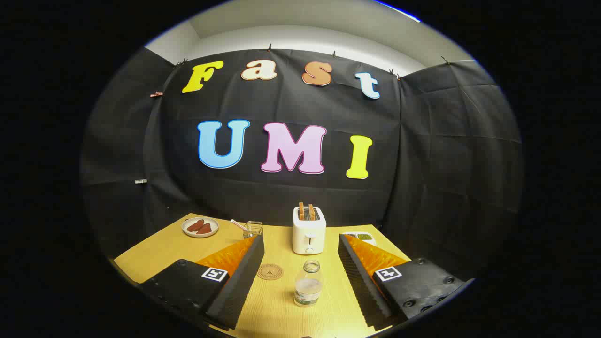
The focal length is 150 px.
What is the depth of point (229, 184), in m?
0.777
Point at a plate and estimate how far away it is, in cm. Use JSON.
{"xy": [200, 227], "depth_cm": 58.3}
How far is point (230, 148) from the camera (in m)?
0.754
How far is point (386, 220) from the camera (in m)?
0.958
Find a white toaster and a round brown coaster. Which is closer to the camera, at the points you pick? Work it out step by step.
White toaster: at (308, 229), depth ~ 49.5 cm
Round brown coaster: at (270, 271), depth ~ 38.1 cm
Comparison: 38.1 < 49.5
Answer: round brown coaster
